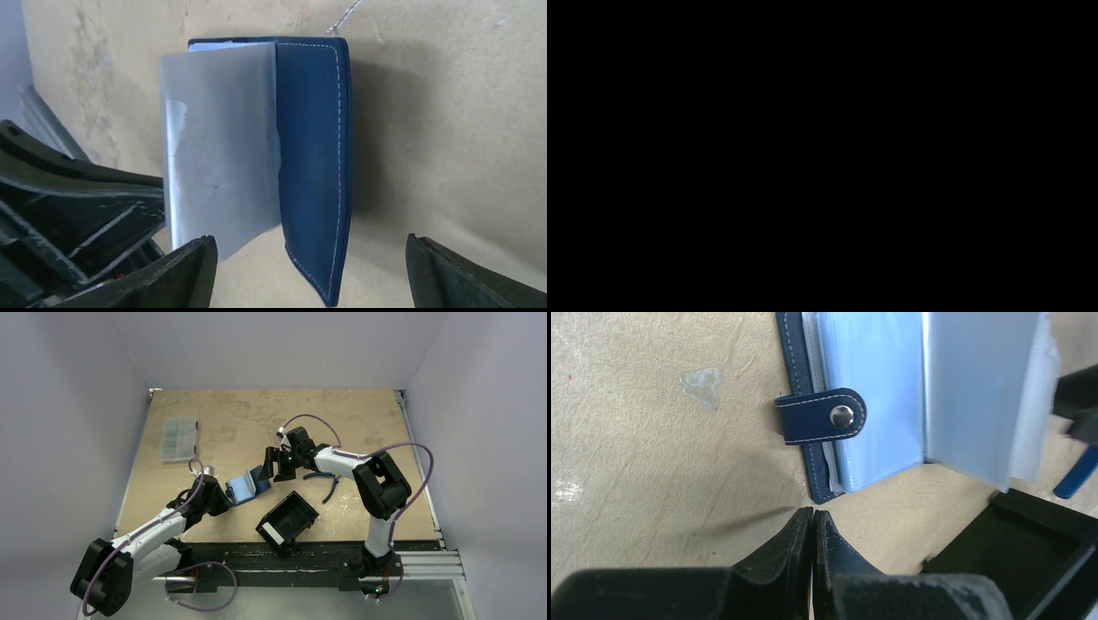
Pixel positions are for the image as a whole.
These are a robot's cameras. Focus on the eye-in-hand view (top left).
1. Is the loose sleeve seen at (217, 150) on the left or right of the gripper as seen in the photo? Tell me briefly.
Looks like left.
2. the depth at the navy cover seen at (317, 159)? Tell me briefly.
About 16.6 cm from the camera.
3. By how much, and which way, is the navy cover seen at (317, 159) off to the side of the gripper? Tell me briefly.
About 0.3 cm right.
